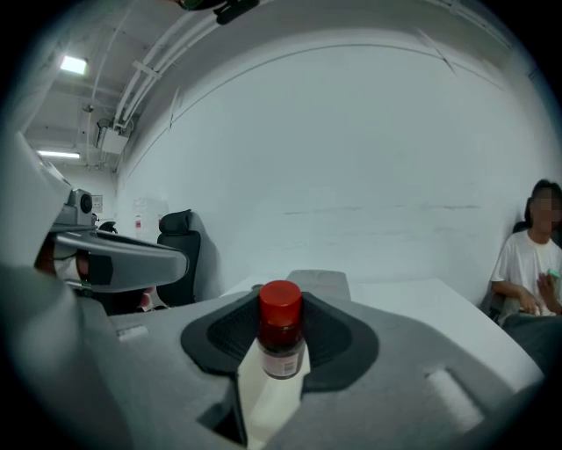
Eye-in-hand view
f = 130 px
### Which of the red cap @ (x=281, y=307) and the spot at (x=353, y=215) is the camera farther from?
The spot at (x=353, y=215) is more distant.

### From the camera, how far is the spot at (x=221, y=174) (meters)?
0.723 m, roughly.

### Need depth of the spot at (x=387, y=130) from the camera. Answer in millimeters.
421 mm, roughly.

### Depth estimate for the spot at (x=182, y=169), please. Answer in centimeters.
It's roughly 87.2 cm from the lens.

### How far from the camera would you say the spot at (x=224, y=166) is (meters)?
0.713 m or so.

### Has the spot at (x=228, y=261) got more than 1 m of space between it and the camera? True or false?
false

